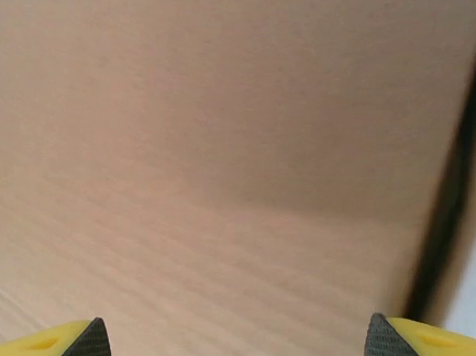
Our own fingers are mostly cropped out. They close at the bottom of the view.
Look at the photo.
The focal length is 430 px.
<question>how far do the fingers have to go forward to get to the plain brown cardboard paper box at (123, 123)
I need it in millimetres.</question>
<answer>112</answer>
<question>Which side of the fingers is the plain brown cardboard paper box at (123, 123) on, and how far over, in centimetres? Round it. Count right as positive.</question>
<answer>-5</answer>
